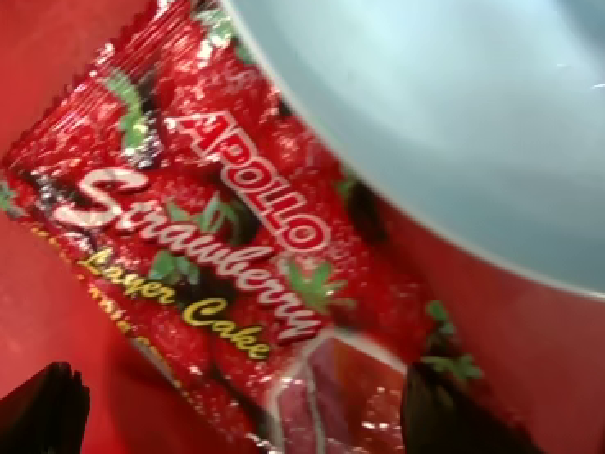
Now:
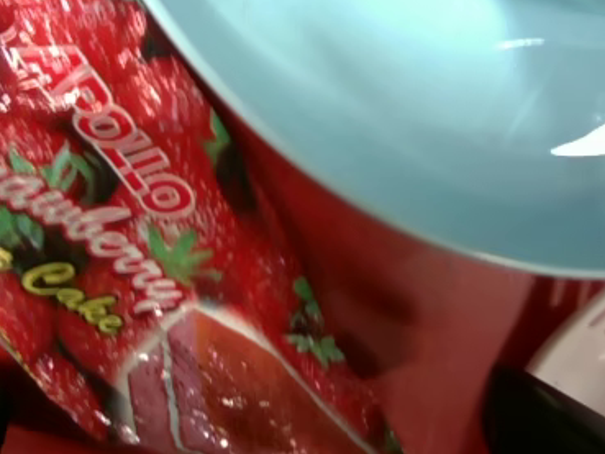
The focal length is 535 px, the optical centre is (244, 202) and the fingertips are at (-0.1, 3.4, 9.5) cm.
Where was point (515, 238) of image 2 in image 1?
out of view
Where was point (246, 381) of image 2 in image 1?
[384, 404]
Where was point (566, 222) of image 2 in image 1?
out of view
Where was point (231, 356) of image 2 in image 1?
[369, 380]
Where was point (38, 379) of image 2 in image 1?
[196, 404]
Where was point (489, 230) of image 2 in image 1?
[601, 268]
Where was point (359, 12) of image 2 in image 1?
[456, 68]
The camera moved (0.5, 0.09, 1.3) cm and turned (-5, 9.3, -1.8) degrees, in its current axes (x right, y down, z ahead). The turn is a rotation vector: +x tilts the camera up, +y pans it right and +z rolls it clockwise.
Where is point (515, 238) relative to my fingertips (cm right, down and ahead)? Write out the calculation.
Match in image 1: out of view, so can't triangulate
Depth ≈ 9.1 cm
Right of the camera = (x − centre x) × depth / focal length = (515 − 244) × 9.1 / 535 = 4.6 cm
Down from the camera = (y − centre y) × depth / focal length = (238 − 202) × 9.1 / 535 = 0.6 cm
From the fingertips = (right, down, depth) − fingertips = (4.6, 0.6, 9.1) − (-0.1, 3.4, 9.5) = (4.7, -2.8, -0.4) cm
Between the fingers? no
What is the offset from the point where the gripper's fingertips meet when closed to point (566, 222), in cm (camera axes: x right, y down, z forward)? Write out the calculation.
Match in image 1: out of view, so can't triangulate
Depth ≈ 9.3 cm
Right of the camera = (x − centre x) × depth / focal length = (566 − 244) × 9.3 / 535 = 5.6 cm
Down from the camera = (y − centre y) × depth / focal length = (222 − 202) × 9.3 / 535 = 0.3 cm
From the fingertips = (right, down, depth) − fingertips = (5.6, 0.3, 9.3) − (-0.1, 3.4, 9.5) = (5.7, -3.1, -0.2) cm
Between the fingers? no
